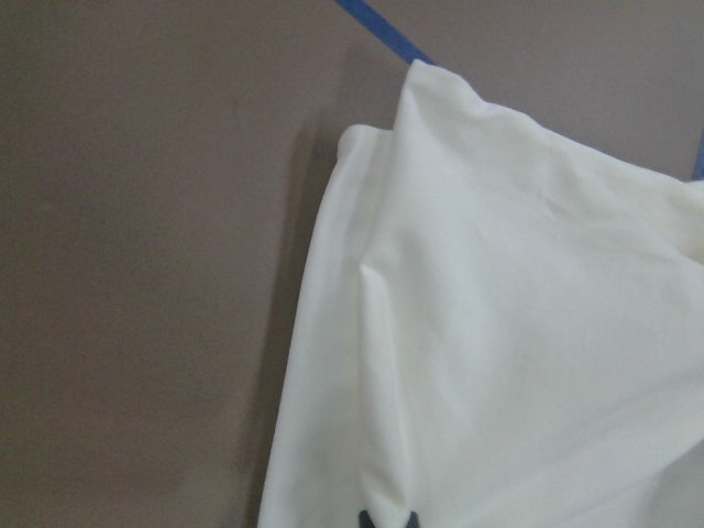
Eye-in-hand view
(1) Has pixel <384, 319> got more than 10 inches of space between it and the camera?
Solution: No
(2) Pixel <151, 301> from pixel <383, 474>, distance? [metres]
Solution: 0.097 metres
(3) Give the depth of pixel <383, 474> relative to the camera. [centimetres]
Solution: 17.6 centimetres
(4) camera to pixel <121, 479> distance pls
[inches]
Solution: 6.1 inches
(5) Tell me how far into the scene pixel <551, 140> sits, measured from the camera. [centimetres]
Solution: 23.6 centimetres
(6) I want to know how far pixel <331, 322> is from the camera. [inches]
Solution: 7.4 inches
